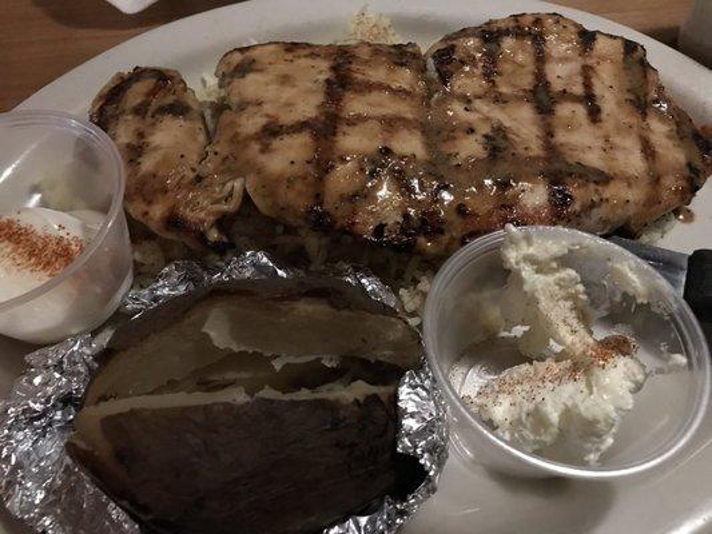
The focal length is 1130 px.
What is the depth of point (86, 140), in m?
0.299
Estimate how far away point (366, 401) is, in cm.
24.1
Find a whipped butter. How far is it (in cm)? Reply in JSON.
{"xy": [555, 357], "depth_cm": 27.4}
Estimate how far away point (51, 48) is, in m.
0.373
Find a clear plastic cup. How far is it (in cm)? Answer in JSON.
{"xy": [651, 329], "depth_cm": 28.2}
